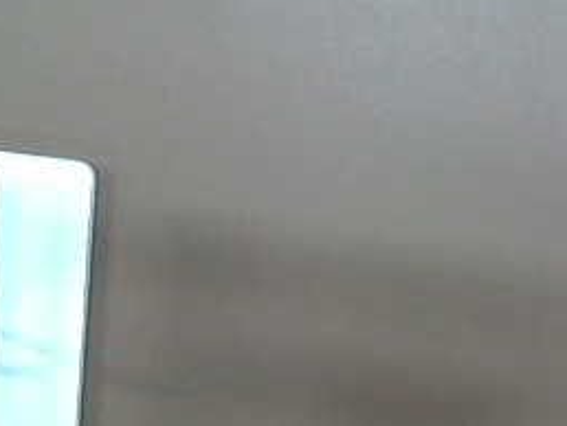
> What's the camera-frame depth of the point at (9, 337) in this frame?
23.3 inches
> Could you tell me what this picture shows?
A blurry view of a plain grey-brown surface with soft darker bands, and part of a flat, bright white and pale cyan object with a thin dark edge cut off at the left.
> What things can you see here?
A bright, flat, pale object with a rounded corner and a plain grey-brown surface.
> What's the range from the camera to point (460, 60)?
21.0 inches
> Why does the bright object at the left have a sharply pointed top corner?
Its visible top corner is actually rounded, not sharply pointed.
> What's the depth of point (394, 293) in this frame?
22.0 inches
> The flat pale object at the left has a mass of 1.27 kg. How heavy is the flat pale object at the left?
It has a mass of 1.27 kg.
